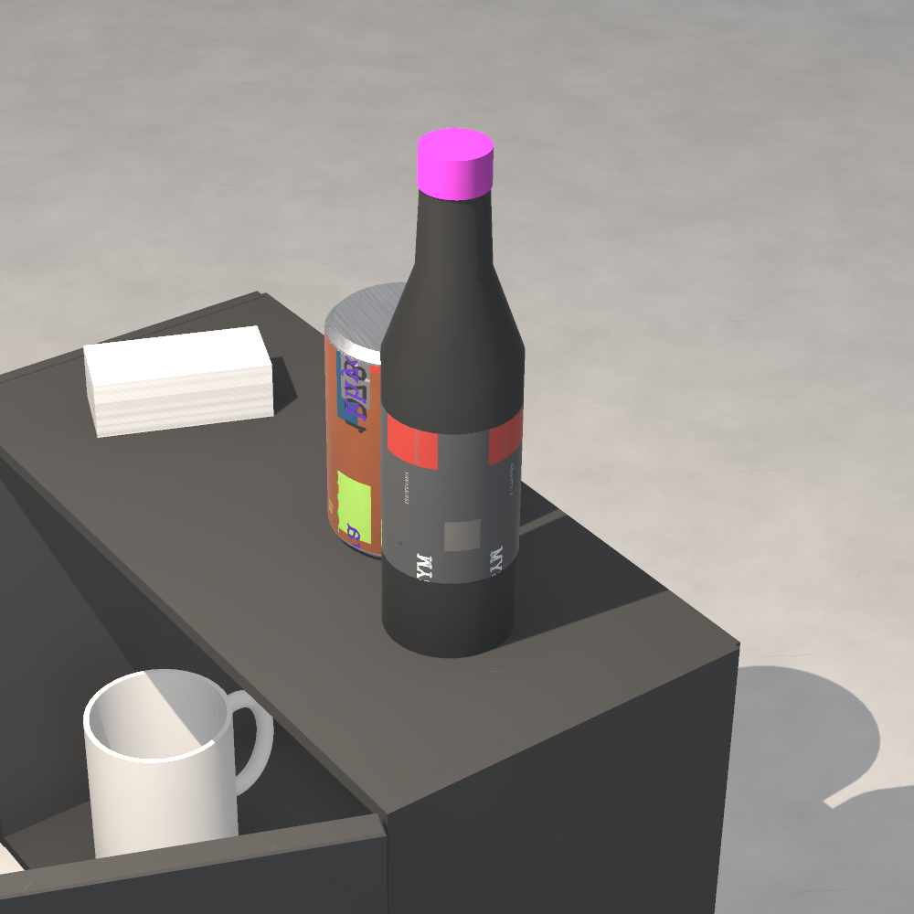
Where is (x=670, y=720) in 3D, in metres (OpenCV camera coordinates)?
(0.093, 0.115, 1.040)

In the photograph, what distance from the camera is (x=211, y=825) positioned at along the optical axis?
131.2 cm

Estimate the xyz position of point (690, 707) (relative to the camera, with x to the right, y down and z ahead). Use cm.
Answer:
(10.2, 11.0, 104.5)

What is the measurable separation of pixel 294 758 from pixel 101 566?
0.192 m

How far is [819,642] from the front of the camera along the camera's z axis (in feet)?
5.090

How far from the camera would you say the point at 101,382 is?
117.2 centimetres

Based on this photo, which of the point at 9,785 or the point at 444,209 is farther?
the point at 9,785

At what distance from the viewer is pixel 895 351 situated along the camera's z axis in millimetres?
1870

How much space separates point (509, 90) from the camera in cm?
227.8

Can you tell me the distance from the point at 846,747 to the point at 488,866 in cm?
50.8

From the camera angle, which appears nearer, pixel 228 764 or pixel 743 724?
pixel 228 764

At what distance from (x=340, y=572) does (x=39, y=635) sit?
0.964 feet

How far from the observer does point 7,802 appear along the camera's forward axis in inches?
53.67

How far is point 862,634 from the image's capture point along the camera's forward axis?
1.560m

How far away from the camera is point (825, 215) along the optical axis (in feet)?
6.776

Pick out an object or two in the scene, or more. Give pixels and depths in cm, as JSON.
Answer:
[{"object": "bottle", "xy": [451, 419], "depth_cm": 97.3}]

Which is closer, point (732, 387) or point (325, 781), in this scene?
point (325, 781)

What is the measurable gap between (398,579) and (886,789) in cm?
51.3
